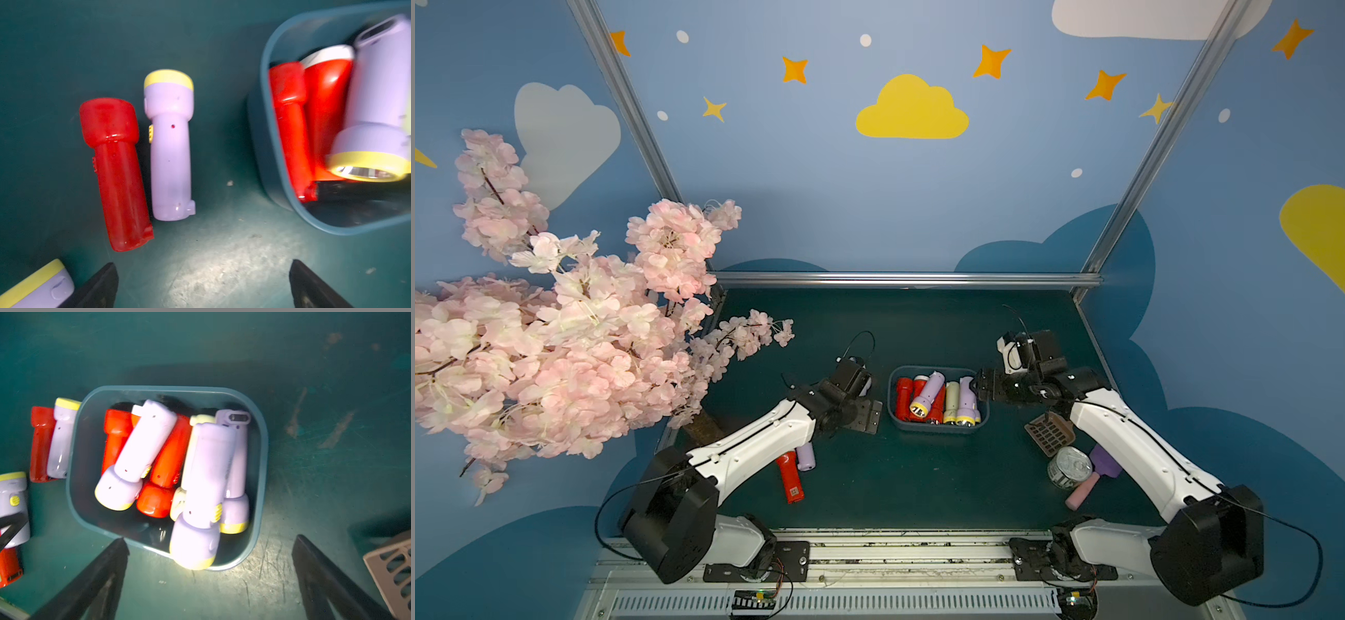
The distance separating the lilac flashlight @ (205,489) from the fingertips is 0.075m.
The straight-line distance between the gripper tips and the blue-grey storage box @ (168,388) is 0.155m.
